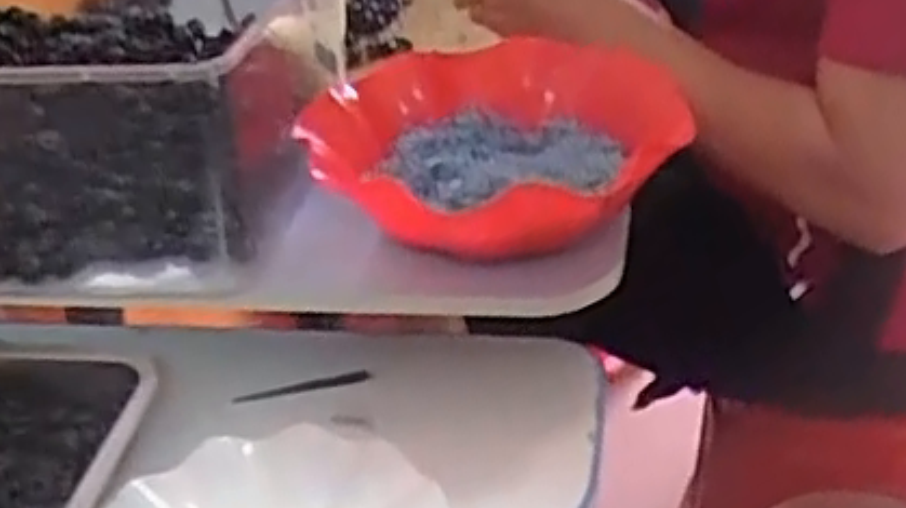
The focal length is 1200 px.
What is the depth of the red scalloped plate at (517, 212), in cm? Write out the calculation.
Edges: (311, 174), (693, 118)
True span ≈ 24.2 cm
Span in pixels = √((693 − 311)² + (174 − 118)²) = 386 px
Depth = focal length × true span / span in pixels = 1200 × 24.2 / 386 = 75.2 cm
